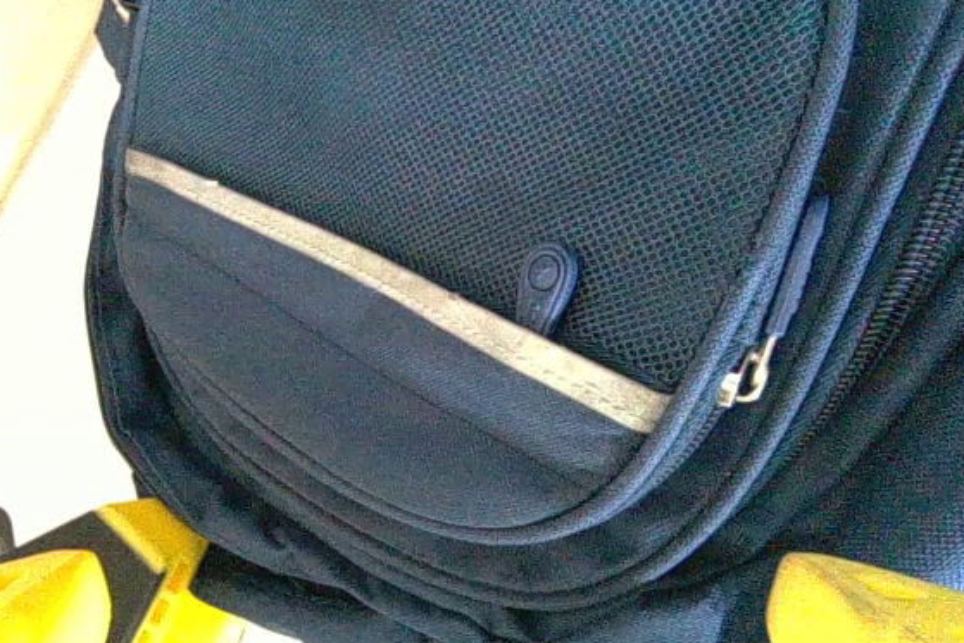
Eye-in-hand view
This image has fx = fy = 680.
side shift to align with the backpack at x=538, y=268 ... 2.3 cm to the right
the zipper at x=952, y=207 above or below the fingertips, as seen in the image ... above
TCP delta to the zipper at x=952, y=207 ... 9.3 cm to the right, 4.0 cm up, 5.2 cm forward
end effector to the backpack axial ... 7.8 cm
